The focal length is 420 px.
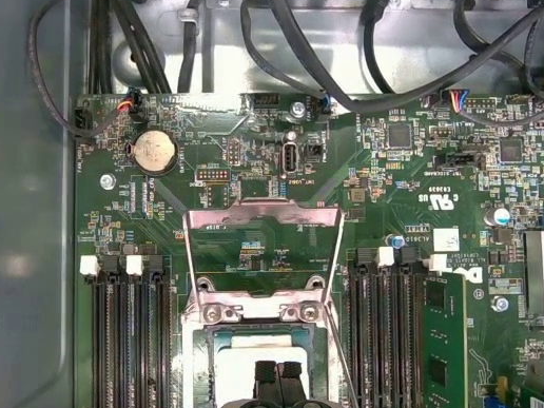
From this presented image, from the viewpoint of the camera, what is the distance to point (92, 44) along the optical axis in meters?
0.222

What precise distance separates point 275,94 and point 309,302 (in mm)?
103

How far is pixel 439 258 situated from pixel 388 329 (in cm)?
4.3

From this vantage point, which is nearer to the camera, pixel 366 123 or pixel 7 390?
pixel 7 390

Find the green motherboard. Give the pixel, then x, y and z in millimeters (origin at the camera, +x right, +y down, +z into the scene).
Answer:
(235, 158), at (-18, -22, 209)

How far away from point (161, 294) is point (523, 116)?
20.5cm

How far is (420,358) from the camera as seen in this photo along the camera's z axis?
201 mm

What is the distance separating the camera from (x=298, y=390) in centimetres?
13.0

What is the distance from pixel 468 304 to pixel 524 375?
45 mm

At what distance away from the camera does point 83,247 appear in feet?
0.655

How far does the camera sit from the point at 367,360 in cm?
20.4

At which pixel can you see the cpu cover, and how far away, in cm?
(264, 211), 19.5 cm

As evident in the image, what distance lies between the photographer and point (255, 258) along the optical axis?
0.205 meters

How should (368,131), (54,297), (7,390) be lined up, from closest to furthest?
(7,390) < (54,297) < (368,131)

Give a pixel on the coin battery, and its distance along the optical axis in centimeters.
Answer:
(153,150), 20.1 centimeters

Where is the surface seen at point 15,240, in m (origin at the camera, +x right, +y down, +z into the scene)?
(-0.097, 0.014, 0.152)

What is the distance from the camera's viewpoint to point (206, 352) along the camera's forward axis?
0.650ft

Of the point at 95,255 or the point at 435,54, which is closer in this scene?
the point at 95,255

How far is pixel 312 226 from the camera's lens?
0.202 m

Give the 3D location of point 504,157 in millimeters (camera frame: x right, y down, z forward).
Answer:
(119, -24, 219)
